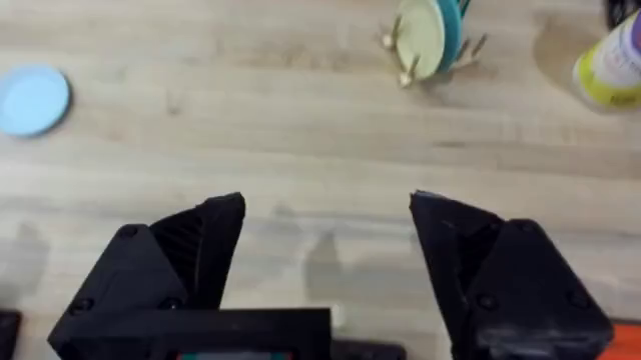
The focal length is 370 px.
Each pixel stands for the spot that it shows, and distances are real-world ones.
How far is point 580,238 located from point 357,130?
33.8 cm

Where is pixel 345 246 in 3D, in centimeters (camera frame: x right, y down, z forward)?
(2.7, 9.7, 49.5)

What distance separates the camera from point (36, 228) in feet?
1.64

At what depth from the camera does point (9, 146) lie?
0.53 metres

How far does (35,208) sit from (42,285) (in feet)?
0.35

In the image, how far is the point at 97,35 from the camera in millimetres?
571

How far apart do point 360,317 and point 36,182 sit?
48.6 centimetres

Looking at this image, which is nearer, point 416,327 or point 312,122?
point 416,327

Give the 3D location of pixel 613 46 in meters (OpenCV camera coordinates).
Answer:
(0.370, -0.165, 0.469)

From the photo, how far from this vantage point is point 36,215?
0.50m

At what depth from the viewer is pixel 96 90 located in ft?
1.79

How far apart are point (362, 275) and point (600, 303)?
12.38 inches

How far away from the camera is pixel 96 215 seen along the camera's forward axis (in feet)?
1.65

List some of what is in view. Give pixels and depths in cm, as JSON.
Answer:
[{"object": "yellow bottle", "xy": [611, 65], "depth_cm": 47.5}, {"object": "blue plate", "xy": [32, 100], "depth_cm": 53.8}, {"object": "rack", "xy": [404, 60], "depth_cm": 54.4}]

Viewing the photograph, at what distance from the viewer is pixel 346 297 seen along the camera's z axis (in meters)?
0.48

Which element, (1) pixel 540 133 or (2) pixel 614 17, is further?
(2) pixel 614 17

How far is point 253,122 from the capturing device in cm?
53.5
